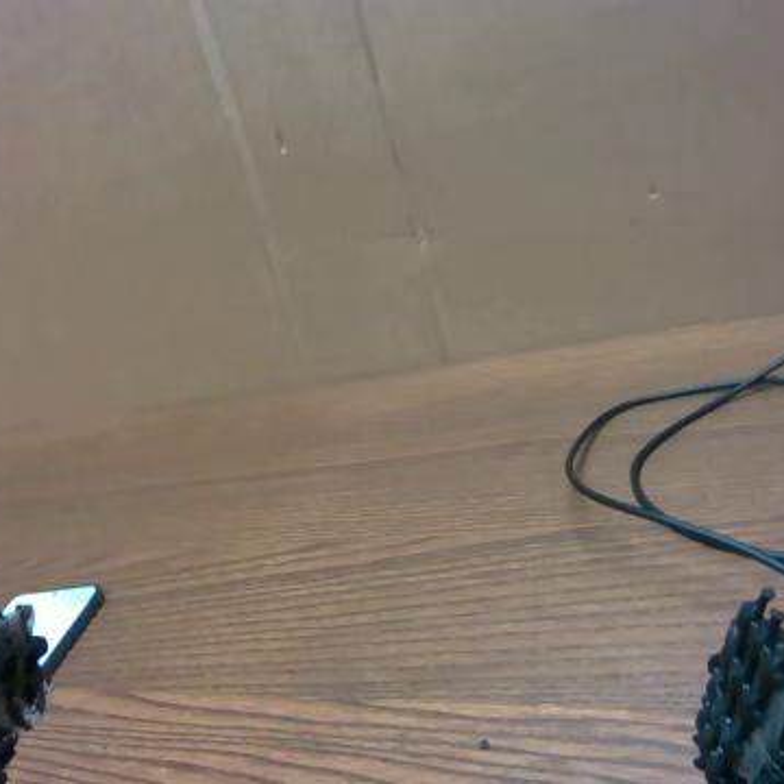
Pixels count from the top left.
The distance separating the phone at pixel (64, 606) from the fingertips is 0.434 metres.
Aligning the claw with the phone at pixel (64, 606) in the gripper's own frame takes 0.209 metres to the left and 0.250 metres down.
